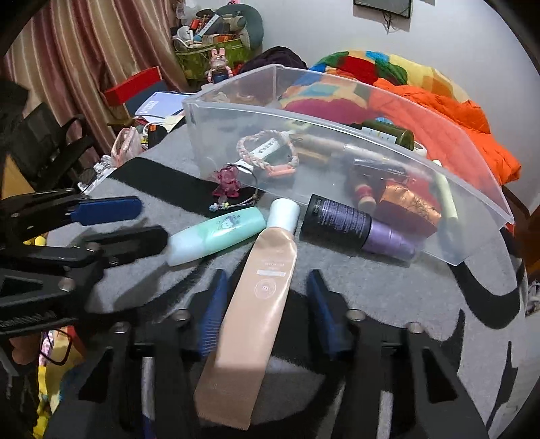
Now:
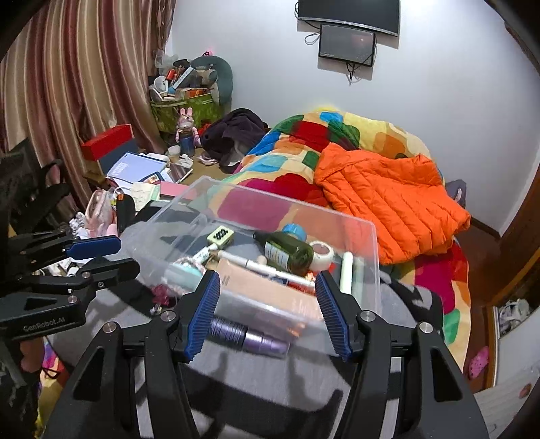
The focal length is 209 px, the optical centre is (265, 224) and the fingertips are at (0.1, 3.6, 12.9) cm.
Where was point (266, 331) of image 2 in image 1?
[392, 223]
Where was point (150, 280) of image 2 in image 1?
[210, 166]
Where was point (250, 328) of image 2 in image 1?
[372, 217]
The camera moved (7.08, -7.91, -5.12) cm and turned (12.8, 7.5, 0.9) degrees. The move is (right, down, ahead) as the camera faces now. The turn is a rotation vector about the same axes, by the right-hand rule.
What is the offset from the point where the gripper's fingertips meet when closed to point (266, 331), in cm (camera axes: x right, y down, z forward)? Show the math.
Same point in image 1: (392, 223)
Lens distortion: too large to triangulate
Depth ~ 18.6 cm
Right of the camera ~ 0.1 cm
Down from the camera ~ 10.5 cm
From the fingertips = (right, down, depth) - fingertips = (0.1, 10.5, 18.6) - (0.1, 3.6, 12.9) = (0.0, 6.9, 5.7) cm
Between the fingers? no
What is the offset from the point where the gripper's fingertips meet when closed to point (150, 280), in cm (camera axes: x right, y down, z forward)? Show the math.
Same point in image 1: (210, 166)
Lens distortion: too large to triangulate
Depth ~ 21.8 cm
Right of the camera ~ -13.9 cm
Down from the camera ~ 6.8 cm
From the fingertips = (right, down, depth) - fingertips = (-13.9, 6.8, 21.8) - (0.1, 3.6, 12.9) = (-14.0, 3.2, 8.9) cm
Between the fingers? no
